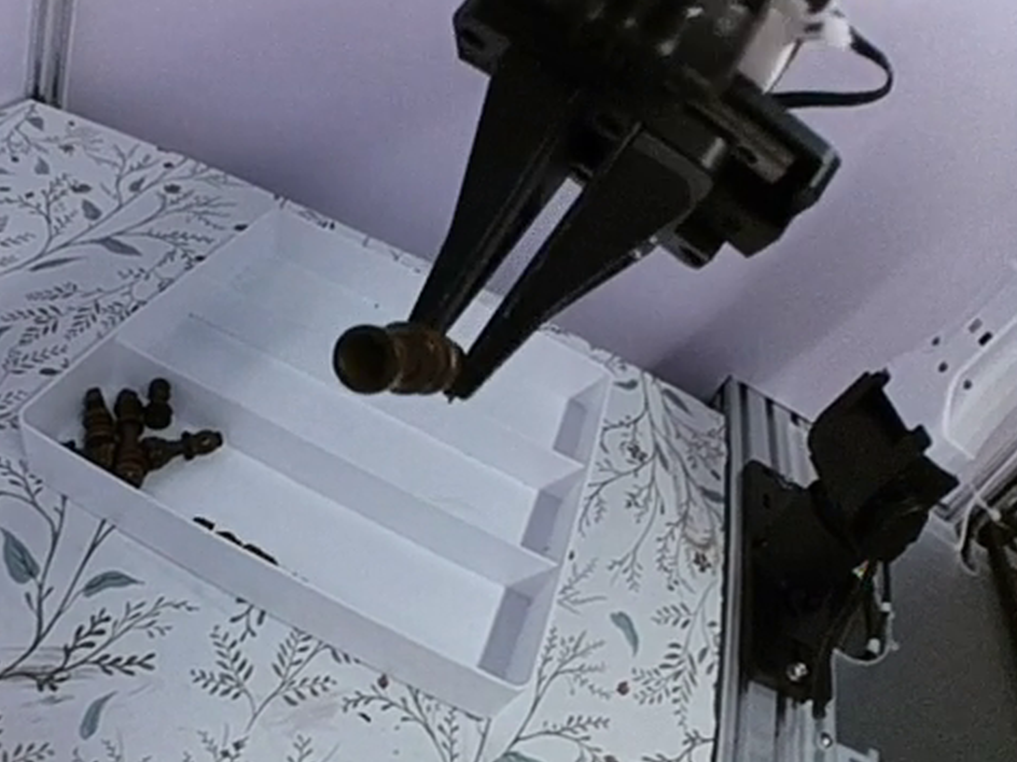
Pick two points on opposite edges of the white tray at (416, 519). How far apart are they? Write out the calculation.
True size ~ 26.7 cm
Edge pixels: (115, 329), (566, 554)
Size in pixels = sqrt((566 - 115)**2 + (554 - 329)**2) = 504 px
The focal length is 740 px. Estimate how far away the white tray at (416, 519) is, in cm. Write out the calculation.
Distance from the camera = focal length * true size / size in pixels = 740 * 26.7 / 504 = 39.2 cm
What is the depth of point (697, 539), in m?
0.458
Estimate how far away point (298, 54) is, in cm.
55.3
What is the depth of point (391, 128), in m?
0.572
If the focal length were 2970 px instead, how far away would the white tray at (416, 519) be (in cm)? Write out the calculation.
Distance from the camera = focal length * true size / size in pixels = 2970 * 26.7 / 504 = 157.3 cm
